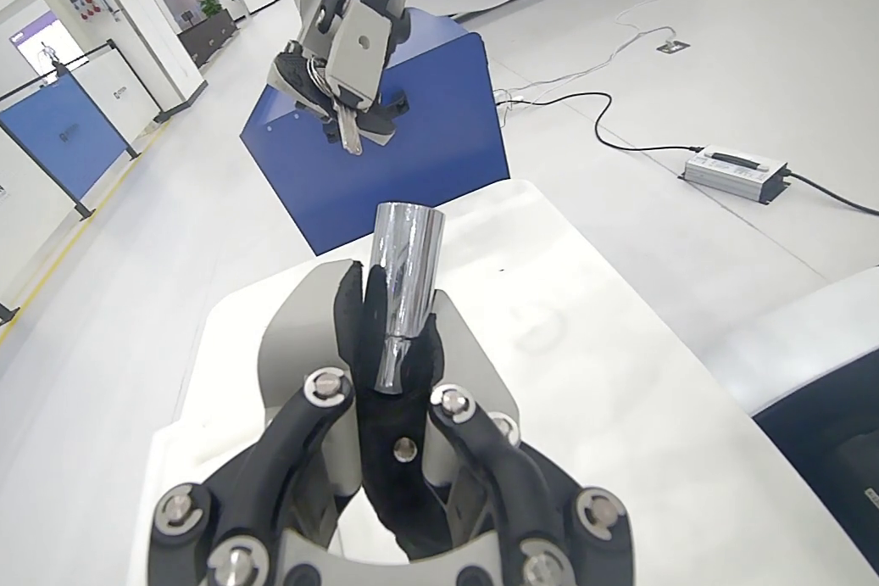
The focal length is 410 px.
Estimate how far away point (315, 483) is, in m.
0.083
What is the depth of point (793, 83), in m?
1.508
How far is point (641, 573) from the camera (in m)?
0.272
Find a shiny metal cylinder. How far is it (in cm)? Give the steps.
Position in the image: (406, 241)
Edge pixels: (384, 393), (412, 205)
Size in pixels = √((412 − 384)² + (393 − 205)²) = 190 px
Actual size ≈ 5.3 cm
Distance = focal length × actual size ÷ size in pixels = 410 × 5.3 ÷ 190 = 11.4 cm
